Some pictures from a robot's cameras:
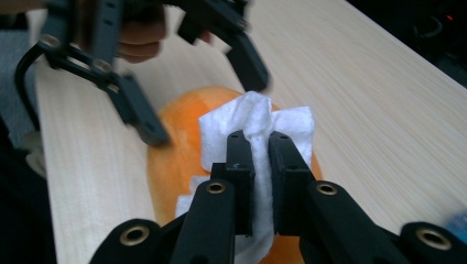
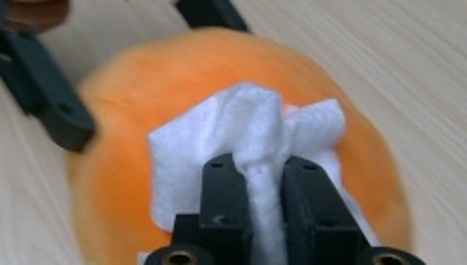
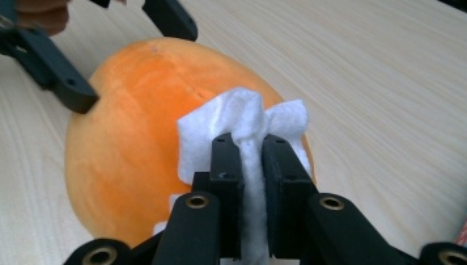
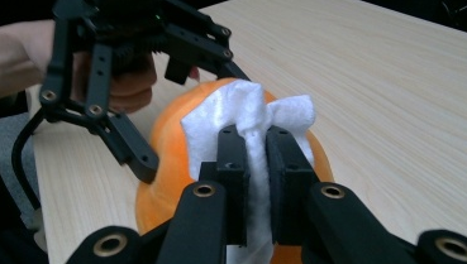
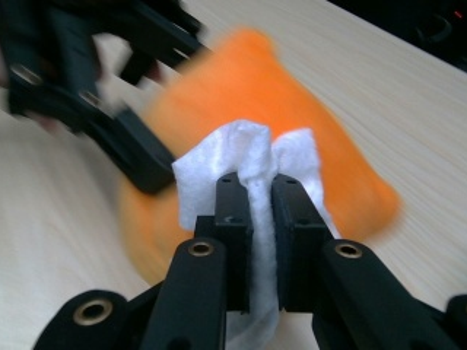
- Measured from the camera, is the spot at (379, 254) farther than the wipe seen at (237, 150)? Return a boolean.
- true
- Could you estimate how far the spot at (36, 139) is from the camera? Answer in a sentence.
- In this image, the depth of the spot at (36, 139) is roughly 263 millimetres.
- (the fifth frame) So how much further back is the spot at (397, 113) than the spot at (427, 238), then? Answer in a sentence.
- The difference in camera distance, the spot at (397, 113) minus the spot at (427, 238), is 110 millimetres.
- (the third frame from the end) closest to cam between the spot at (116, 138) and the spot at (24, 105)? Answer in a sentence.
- From the camera's viewpoint, the closer of the spot at (116, 138) and the spot at (24, 105) is the spot at (116, 138).
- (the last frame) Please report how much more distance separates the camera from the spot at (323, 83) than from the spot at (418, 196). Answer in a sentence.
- Relative to the spot at (418, 196), the spot at (323, 83) is further back by 102 millimetres.
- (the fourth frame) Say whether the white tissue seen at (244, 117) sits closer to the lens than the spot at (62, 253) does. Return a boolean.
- true
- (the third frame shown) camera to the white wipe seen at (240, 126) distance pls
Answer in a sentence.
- The z-distance from the camera to the white wipe seen at (240, 126) is 99 millimetres.
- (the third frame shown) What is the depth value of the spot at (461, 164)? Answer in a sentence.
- The depth of the spot at (461, 164) is 238 millimetres.
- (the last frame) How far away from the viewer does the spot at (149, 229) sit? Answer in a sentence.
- Along the camera's viewing axis, the spot at (149, 229) is 116 millimetres out.
